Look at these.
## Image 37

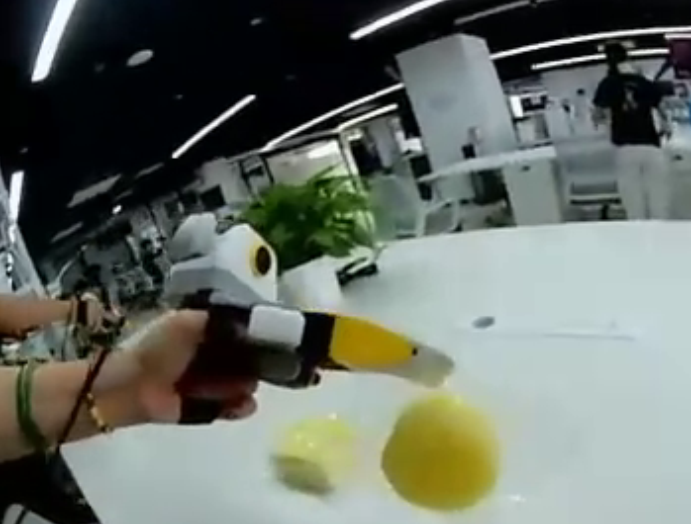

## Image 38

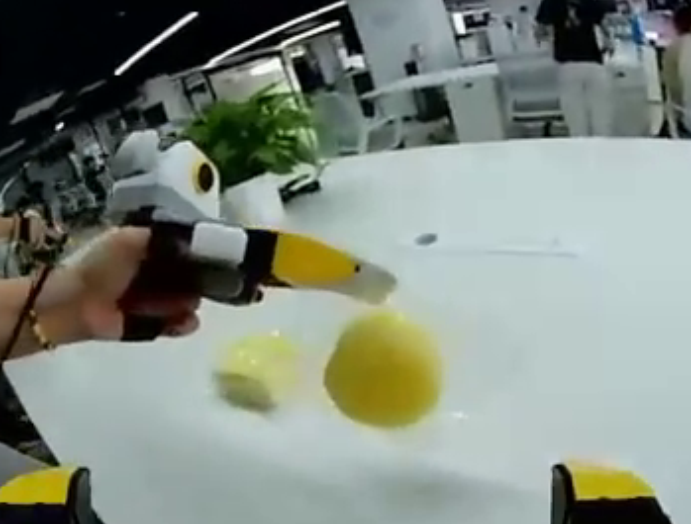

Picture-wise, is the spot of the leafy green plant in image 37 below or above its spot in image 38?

below

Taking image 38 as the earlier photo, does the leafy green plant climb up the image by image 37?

no

